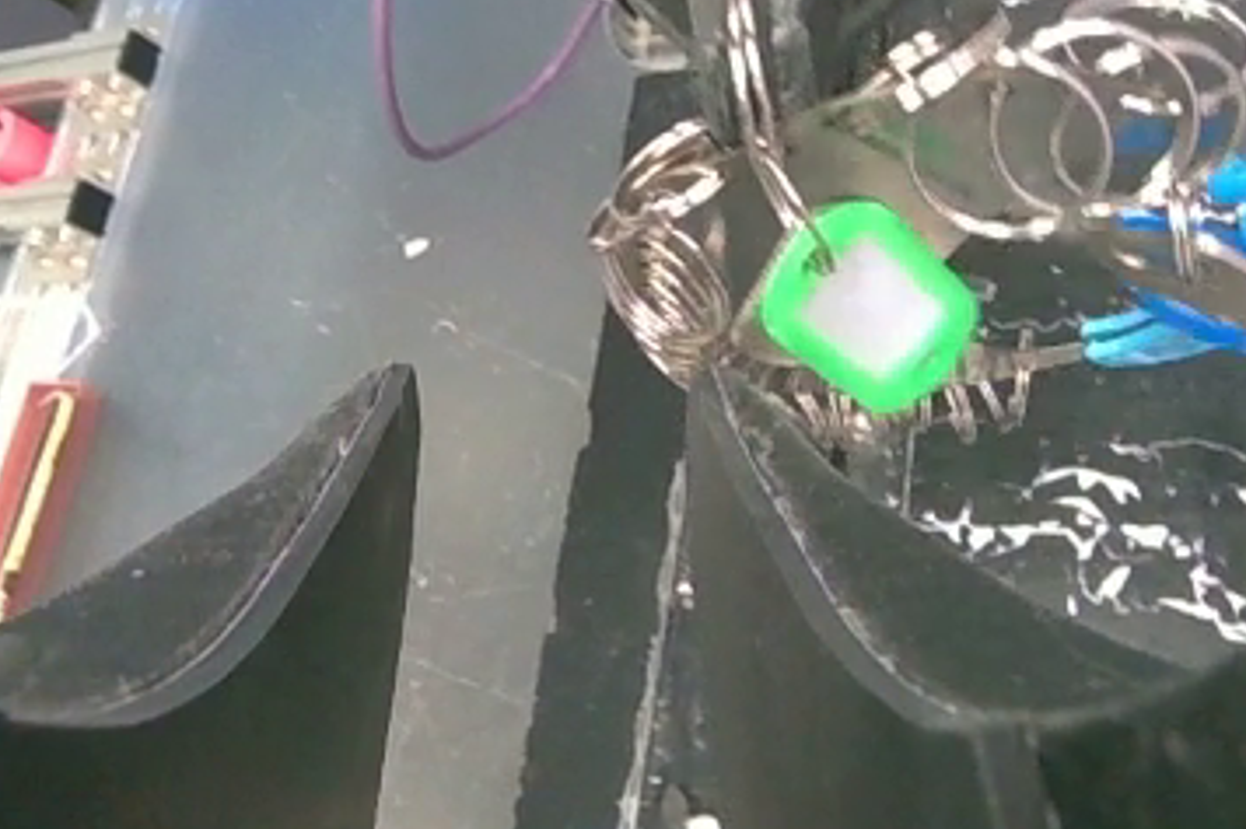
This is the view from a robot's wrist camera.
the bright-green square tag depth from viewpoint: 15.7 cm.
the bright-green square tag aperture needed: 2.4 cm.
